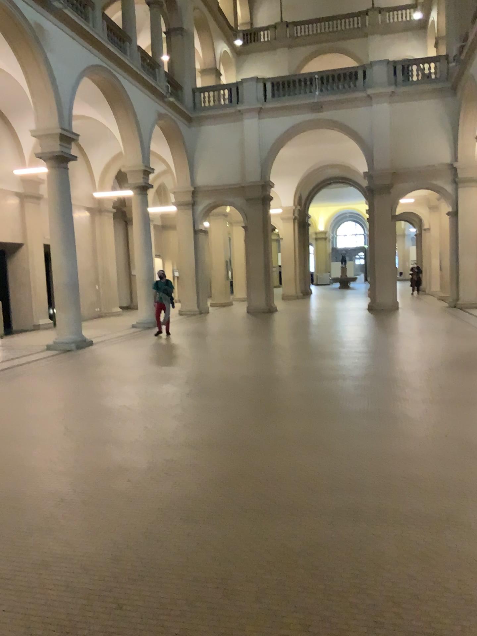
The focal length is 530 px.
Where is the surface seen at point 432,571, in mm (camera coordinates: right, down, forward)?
(973, 1300, 2645)

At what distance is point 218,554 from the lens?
9.45 feet

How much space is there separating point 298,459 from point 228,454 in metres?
0.59

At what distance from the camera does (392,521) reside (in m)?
3.16

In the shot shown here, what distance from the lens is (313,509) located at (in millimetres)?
3359

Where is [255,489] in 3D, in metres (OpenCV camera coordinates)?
(0.13, 1.25, 3.70)

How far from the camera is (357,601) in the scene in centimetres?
244

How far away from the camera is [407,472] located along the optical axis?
389cm

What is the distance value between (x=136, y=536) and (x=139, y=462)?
4.10ft

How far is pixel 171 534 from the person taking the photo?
3.12m

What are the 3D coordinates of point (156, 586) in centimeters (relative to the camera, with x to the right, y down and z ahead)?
(-40, 136, 262)

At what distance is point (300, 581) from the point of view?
260cm

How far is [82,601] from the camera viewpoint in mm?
2529

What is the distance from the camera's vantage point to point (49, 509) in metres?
3.53
